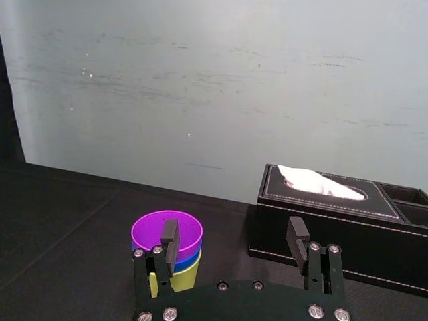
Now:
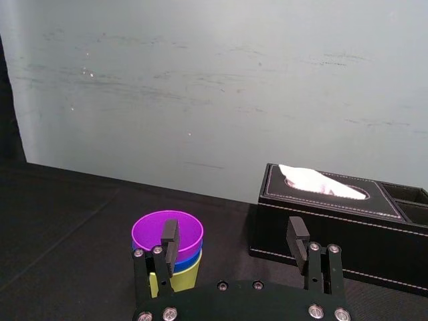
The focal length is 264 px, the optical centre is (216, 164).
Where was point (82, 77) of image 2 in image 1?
[81, 78]
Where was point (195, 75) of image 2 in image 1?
[195, 75]
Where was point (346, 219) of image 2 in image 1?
[345, 220]
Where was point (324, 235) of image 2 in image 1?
[323, 235]
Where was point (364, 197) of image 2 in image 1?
[362, 198]
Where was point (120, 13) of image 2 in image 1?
[120, 14]
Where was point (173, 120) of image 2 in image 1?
[172, 120]
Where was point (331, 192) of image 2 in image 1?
[330, 192]
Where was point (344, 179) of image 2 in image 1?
[343, 180]
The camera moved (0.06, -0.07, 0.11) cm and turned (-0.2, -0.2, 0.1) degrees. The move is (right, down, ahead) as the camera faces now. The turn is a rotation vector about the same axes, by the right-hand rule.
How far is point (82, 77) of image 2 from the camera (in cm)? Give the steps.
Match in image 1: (81, 78)
Lens distortion: small
Without the rotation = (81, 78) rotated by (0.2, 0.2, -0.1) degrees = (82, 77)
Parallax in x = 82 - 82 = 0 px, too small to triangulate
Estimated depth ≈ 79.1 cm
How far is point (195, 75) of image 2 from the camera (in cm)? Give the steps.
Match in image 1: (195, 75)
Lens distortion: small
Without the rotation = (195, 75) rotated by (0.2, 0.2, -0.1) degrees = (196, 74)
Parallax in x = 196 - 195 = 1 px, too small to triangulate
Estimated depth ≈ 70.0 cm
